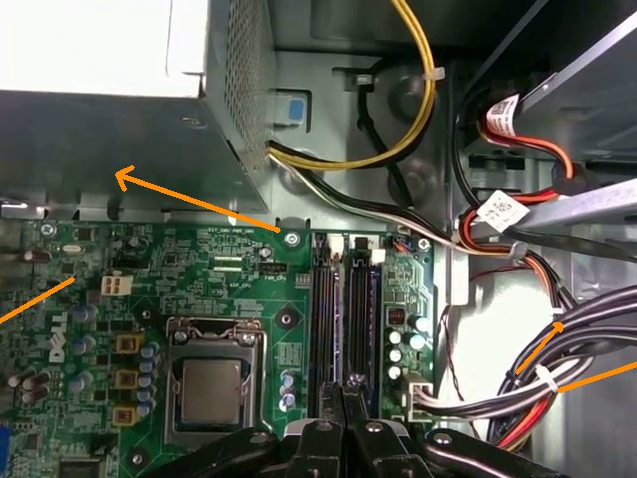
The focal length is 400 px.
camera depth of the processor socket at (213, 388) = 204 millimeters
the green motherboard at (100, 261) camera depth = 212 millimeters
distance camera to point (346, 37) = 220 millimeters
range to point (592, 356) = 160 millimeters
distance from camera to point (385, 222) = 223 millimeters
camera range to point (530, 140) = 156 millimeters
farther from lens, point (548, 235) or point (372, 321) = point (372, 321)
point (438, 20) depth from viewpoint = 199 millimeters
